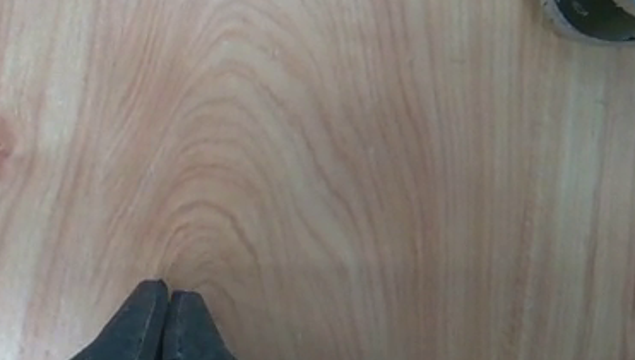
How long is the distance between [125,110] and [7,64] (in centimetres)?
2.7

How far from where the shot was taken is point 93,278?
0.482ft

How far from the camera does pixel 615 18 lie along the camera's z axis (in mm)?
137

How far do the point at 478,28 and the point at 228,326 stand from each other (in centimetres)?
8.1

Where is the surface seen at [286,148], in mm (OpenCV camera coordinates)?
(-7, -7, 155)

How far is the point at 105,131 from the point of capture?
149 mm

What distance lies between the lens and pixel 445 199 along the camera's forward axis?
15.9 centimetres

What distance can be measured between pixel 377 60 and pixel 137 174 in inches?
2.18

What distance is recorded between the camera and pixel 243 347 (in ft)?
0.495

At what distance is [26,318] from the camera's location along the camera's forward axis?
0.144 m

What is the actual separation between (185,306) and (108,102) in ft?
0.158

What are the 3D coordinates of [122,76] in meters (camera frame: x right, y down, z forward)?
(-0.041, -0.022, 0.151)

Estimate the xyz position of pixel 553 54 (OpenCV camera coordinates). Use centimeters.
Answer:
(4.8, -2.6, 16.5)

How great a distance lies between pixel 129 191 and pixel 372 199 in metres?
0.051

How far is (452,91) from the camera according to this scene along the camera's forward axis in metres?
0.161

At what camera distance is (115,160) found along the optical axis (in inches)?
5.88

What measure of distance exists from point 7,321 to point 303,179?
69 millimetres

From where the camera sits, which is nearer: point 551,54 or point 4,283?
point 4,283

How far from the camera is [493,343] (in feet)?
0.521
